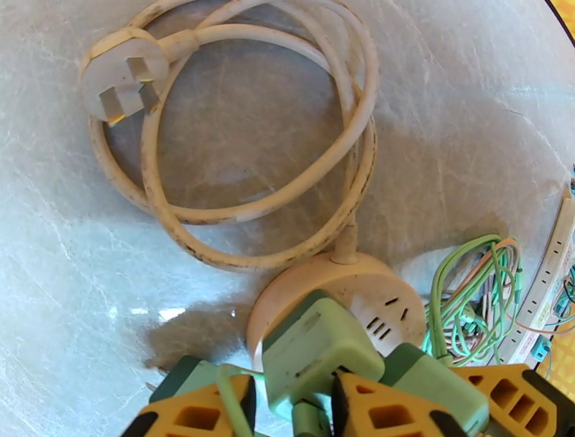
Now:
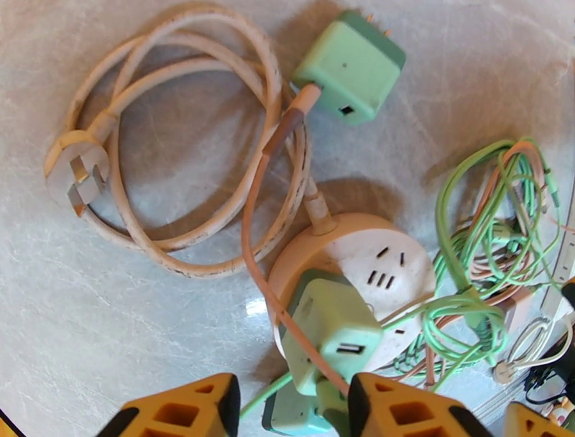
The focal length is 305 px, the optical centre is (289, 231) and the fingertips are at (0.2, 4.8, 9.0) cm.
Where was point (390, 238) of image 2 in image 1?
[403, 290]
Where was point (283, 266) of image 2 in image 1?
[291, 281]
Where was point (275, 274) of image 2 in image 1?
[278, 286]
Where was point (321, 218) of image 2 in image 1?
[348, 247]
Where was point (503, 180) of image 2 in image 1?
[487, 267]
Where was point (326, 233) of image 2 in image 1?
[347, 265]
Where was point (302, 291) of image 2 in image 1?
[308, 307]
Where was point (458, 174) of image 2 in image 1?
[462, 251]
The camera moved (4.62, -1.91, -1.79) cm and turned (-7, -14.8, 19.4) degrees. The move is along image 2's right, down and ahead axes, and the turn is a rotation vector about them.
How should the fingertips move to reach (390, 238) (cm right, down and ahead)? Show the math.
Match in image 1: (403, 290)
Lens distortion: small
Without the rotation = (403, 290) rotated by (7, 14.8, -19.4) degrees = (511, 197)
Shift in x = 511 - 390 = 121 px
Pixels from centre = 511 - 289 = 222 px
Depth = (focal length * move right - pixels from centre * move ahead) / shift = (305 * 4.62 - 222 * (-1.79)) / 121 = (1409.1 - (-397.38)) / 121 = 1806.48 / 121 = 14.9 cm
Right of the camera ≈ 5.2 cm
Down from the camera ≈ 0.3 cm
From the fingertips = (right, down, depth) - fingertips = (5.2, 0.3, 14.9) - (0.2, 4.8, 9.0) = (5.0, -4.5, 5.9) cm
Would the fingertips close on that exact spot? no
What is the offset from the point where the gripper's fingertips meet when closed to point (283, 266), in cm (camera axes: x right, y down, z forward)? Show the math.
Match in image 1: (291, 281)
Lens distortion: small
Without the rotation = (291, 281) rotated by (7, 14.8, -19.4) degrees = (381, 228)
Shift in x = 381 - 283 = 98 px
Pixels from centre = 381 - 289 = 92 px
Depth = (focal length * move right - pixels from centre * move ahead) / shift = (305 * 4.62 - 92 * (-1.79)) / 98 = (1409.1 - (-164.68)) / 98 = 1573.78 / 98 = 16.1 cm
Right of the camera = (x - centre x) * depth / focal length = (283 - 289) * 16.1 / 305 = -0.3 cm
Down from the camera = (y - centre y) * depth / focal length = (266 - 231) * 16.1 / 305 = 1.8 cm
From the fingertips = (right, down, depth) - fingertips = (-0.3, 1.8, 16.1) - (0.2, 4.8, 9.0) = (-0.5, -3.0, 7.1) cm
Would the fingertips close on that exact spot? no
